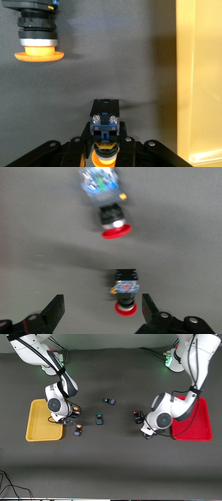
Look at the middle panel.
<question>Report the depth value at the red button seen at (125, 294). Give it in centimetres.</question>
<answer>approximately 20.6 cm</answer>
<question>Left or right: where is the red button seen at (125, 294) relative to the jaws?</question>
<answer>right</answer>
